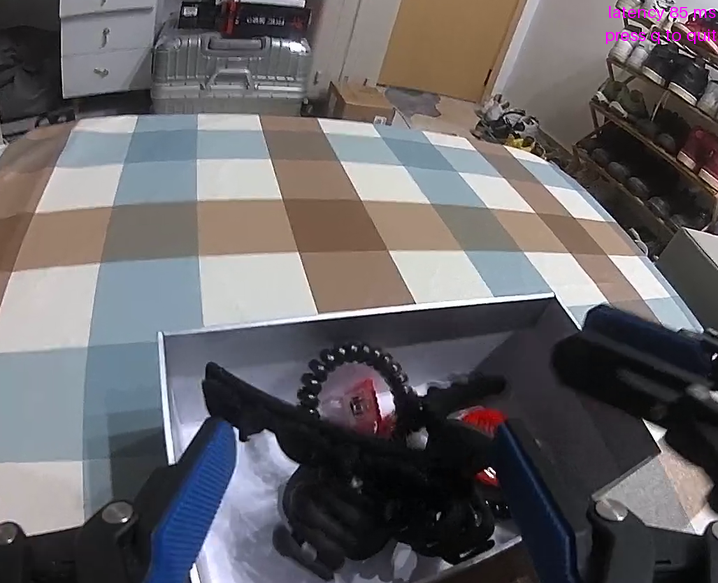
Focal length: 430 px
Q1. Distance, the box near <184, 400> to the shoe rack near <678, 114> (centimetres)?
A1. 174.7 centimeters.

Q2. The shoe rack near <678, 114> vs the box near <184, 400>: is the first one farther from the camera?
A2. Yes.

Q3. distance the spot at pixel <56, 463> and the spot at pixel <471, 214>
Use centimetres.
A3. 35.4 centimeters.

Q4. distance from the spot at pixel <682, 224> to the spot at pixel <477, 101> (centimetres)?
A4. 148.0 centimeters.

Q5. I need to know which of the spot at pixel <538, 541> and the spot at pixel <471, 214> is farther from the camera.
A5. The spot at pixel <471, 214>.

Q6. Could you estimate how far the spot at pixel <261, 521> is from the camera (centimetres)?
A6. 15.2 centimeters.

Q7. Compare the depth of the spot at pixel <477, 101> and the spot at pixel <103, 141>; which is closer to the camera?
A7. The spot at pixel <103, 141>.

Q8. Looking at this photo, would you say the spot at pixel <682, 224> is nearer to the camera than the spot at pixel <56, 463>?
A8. No.

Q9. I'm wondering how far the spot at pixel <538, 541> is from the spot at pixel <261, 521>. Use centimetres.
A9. 11.7 centimeters.

